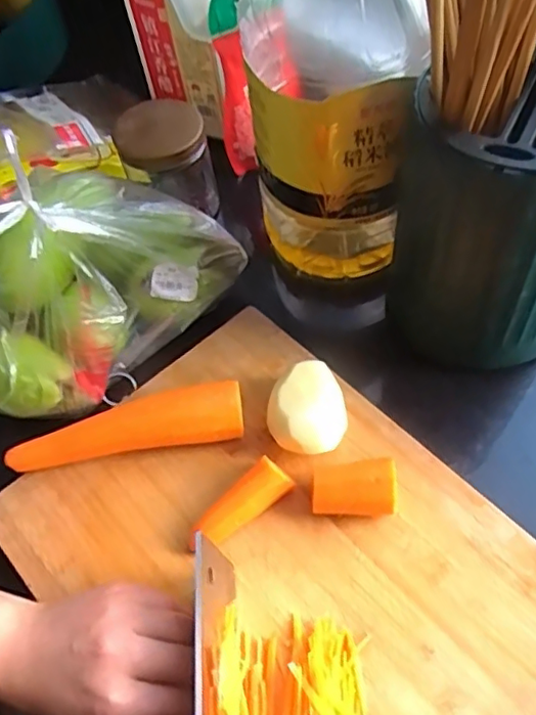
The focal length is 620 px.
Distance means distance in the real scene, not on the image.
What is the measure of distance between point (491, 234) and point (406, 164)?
0.113 metres

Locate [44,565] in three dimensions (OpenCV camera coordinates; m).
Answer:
(-0.155, 0.145, 0.438)

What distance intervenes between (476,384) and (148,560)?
11.38 inches

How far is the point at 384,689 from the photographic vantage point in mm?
375

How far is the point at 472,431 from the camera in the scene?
0.484 metres

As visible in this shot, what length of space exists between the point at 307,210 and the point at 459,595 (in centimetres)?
32.6

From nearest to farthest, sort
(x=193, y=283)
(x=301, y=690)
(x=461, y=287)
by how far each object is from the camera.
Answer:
1. (x=301, y=690)
2. (x=461, y=287)
3. (x=193, y=283)

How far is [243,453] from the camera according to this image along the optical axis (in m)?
0.471

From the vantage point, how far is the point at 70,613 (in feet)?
1.184

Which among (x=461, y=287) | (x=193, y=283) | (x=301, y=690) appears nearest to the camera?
(x=301, y=690)

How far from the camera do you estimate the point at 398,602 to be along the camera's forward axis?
40.2cm

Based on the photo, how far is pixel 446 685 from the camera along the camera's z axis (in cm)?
37.3

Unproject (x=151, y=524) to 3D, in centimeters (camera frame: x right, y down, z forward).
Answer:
(-8.2, 11.9, 44.3)

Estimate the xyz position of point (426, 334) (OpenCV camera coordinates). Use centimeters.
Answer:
(12.5, -1.8, 47.8)

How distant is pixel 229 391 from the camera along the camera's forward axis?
45.5cm

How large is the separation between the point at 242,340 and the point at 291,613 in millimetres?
223

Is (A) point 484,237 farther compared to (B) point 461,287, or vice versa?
(B) point 461,287

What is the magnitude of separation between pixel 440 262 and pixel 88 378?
27.6 cm

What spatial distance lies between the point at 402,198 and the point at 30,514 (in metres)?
0.373

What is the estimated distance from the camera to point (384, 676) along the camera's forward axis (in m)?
0.378

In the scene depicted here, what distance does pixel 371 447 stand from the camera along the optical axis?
1.521 ft

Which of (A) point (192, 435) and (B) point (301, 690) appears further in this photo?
(A) point (192, 435)

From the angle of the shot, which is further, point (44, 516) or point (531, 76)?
point (44, 516)
